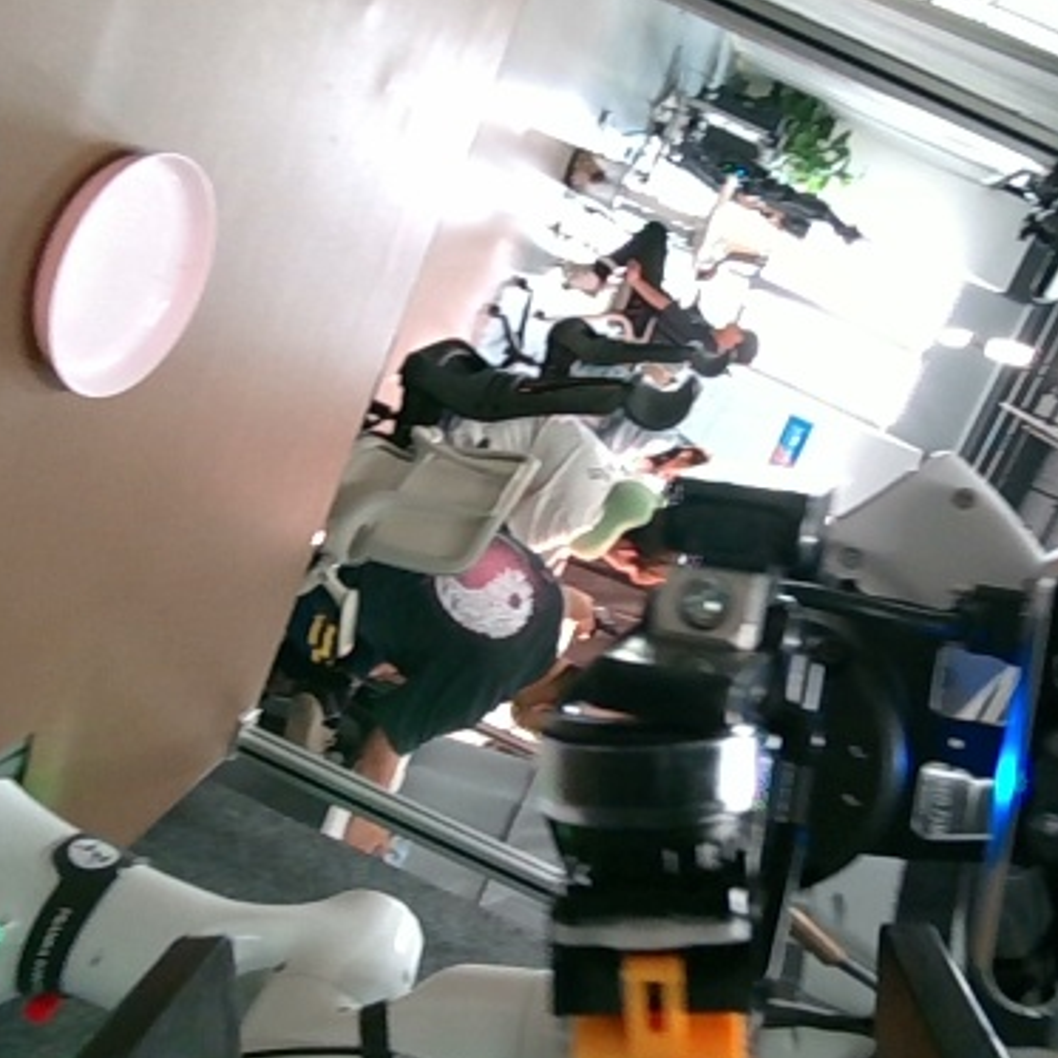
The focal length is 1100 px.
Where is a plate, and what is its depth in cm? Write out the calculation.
Position in the image: (129, 251)
Endpoints: (83, 391), (162, 154)
Apparent span = √((162 - 83)² + (391 - 154)²) = 250 px
Physical span ≈ 18.2 cm
Distance from the camera = focal length · physical span / apparent span = 1100 · 18.2 / 250 = 80.1 cm
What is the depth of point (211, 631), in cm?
131.8
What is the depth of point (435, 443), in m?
2.672
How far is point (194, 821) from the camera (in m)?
1.492
